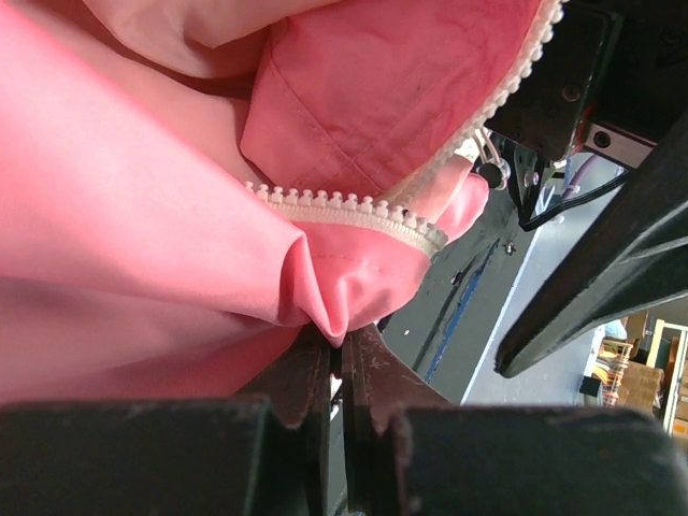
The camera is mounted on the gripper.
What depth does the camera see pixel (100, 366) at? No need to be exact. The range from the camera to pixel (100, 366) is 5 in.
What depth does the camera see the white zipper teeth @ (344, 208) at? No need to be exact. Relative to the camera, the white zipper teeth @ (344, 208) sits at a depth of 4 in.
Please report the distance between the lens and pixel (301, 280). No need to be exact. Pixel (301, 280) has a depth from the camera of 4 in.
